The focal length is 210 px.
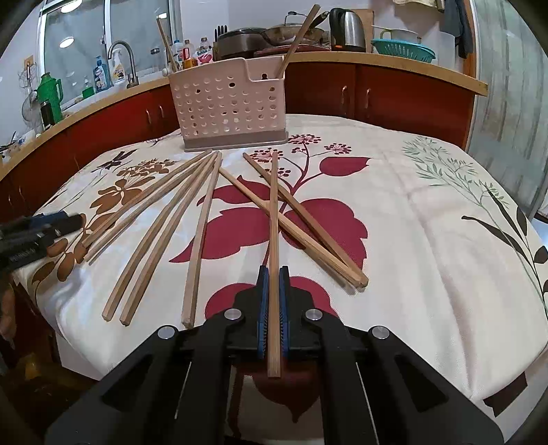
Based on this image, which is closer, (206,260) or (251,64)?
(206,260)

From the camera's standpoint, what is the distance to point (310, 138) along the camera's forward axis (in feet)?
1.103

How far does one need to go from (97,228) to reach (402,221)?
1.072ft

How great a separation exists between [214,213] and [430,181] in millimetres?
263

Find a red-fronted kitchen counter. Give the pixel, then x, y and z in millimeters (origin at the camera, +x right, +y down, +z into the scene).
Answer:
[394, 69], at (349, -441, 422)

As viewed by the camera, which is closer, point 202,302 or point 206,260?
point 202,302

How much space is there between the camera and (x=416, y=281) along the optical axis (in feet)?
0.397

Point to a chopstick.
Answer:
(272, 222)

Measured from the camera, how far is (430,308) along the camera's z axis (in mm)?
103

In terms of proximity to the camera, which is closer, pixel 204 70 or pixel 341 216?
pixel 341 216

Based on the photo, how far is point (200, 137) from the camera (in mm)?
322

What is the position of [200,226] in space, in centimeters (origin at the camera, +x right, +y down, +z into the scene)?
(-6.4, 0.4, 18.0)

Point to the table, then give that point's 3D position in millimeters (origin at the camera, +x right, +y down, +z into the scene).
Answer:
[429,222], at (146, 0, 163)

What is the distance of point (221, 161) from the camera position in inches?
11.22

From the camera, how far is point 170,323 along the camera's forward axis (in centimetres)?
11.4

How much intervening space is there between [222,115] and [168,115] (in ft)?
2.326

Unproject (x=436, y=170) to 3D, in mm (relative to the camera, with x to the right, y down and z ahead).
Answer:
(236, -75, 238)

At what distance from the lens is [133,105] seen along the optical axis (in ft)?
2.101

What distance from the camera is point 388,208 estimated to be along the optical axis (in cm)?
18.2

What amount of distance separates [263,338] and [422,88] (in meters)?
0.683
